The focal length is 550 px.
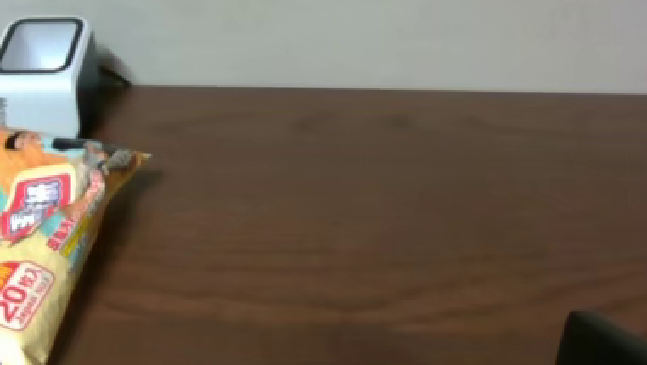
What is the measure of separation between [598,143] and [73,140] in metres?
0.450

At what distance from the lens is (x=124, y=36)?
0.574 meters

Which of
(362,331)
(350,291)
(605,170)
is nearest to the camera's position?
(362,331)

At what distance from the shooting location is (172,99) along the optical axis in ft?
1.882

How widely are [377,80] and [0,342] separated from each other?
17.99 inches

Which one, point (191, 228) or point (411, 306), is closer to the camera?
point (411, 306)

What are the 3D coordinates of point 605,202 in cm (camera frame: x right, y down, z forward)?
(21.2, 1.5, 44.1)

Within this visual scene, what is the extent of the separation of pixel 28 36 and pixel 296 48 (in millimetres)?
268

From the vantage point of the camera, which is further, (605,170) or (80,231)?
(605,170)

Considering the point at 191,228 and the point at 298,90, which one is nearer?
the point at 191,228

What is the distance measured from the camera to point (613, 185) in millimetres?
463

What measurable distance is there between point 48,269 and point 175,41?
35.2 centimetres

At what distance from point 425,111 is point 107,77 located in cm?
34.9

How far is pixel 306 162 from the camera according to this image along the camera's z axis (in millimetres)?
474

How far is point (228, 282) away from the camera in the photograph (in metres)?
0.346

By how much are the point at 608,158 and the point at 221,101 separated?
0.366 metres

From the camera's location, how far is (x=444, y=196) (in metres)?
0.440

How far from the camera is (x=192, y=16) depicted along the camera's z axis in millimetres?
566

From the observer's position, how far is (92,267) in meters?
0.351

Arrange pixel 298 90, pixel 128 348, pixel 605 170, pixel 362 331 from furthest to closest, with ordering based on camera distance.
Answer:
pixel 298 90 > pixel 605 170 > pixel 362 331 > pixel 128 348

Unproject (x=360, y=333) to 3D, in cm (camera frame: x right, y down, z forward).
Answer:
(2.0, 8.5, 31.8)

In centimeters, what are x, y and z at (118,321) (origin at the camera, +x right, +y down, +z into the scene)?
(-12.1, 8.2, 31.3)

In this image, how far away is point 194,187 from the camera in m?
0.434
